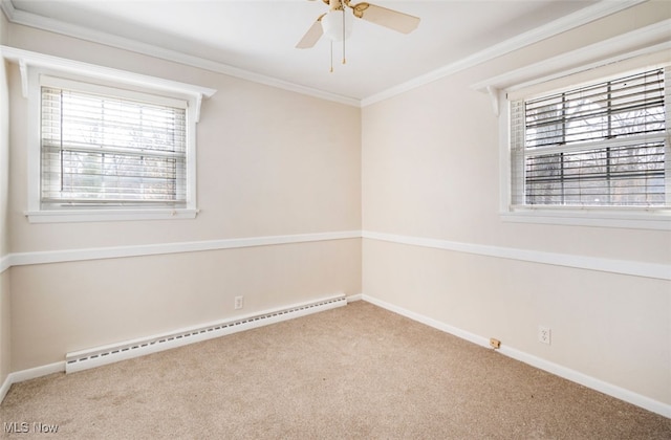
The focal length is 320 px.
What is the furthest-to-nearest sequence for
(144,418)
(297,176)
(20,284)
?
1. (297,176)
2. (20,284)
3. (144,418)

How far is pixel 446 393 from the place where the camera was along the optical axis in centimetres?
208

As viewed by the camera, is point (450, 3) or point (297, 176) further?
point (297, 176)

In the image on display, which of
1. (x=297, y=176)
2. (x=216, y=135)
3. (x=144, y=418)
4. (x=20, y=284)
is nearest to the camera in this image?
(x=144, y=418)

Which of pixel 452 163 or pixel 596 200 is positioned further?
pixel 452 163

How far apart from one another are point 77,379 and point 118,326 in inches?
16.4

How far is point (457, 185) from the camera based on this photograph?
293 cm

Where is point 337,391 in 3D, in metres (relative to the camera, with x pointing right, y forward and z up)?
(0.01, 2.11, -1.13)

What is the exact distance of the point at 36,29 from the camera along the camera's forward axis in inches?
86.6

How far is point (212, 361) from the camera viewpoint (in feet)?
8.18

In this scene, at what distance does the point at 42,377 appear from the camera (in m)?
2.25

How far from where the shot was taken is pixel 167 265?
2732 millimetres

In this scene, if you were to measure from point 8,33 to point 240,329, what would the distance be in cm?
278

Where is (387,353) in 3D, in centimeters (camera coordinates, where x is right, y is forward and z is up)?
(43, 262, -110)

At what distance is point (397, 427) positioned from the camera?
69.7 inches

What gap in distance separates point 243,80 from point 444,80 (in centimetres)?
191

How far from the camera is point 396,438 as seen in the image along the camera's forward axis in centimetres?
169

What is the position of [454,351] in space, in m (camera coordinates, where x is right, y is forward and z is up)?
(0.99, 2.65, -1.09)

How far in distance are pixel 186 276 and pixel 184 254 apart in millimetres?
198

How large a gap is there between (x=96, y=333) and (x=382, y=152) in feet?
10.4

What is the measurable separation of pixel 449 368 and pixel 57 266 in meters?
2.97

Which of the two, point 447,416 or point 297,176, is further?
point 297,176

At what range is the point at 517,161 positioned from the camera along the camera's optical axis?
2.56 meters
